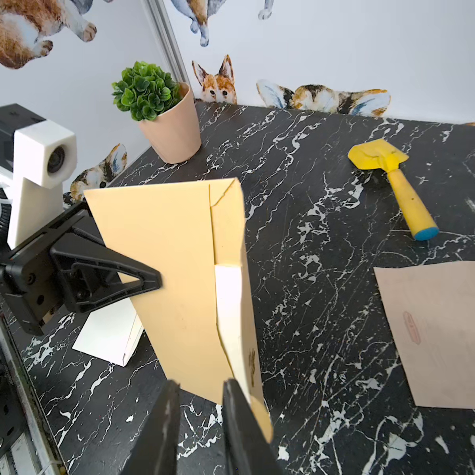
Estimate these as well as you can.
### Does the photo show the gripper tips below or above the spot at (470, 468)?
In the photo, the gripper tips are above the spot at (470, 468).

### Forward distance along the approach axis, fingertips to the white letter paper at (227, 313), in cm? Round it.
Approx. 7 centimeters.

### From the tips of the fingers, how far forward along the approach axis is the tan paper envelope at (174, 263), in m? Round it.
Approximately 0.09 meters.

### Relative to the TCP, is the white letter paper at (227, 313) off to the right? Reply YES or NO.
YES

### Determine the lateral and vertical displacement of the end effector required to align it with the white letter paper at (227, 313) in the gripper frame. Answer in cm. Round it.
You'd move 2 centimeters to the right and 3 centimeters down.

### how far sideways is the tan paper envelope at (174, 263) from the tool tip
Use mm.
It's 19 millimeters to the left.

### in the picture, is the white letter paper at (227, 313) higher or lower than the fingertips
In the picture, the white letter paper at (227, 313) appears higher than the fingertips.

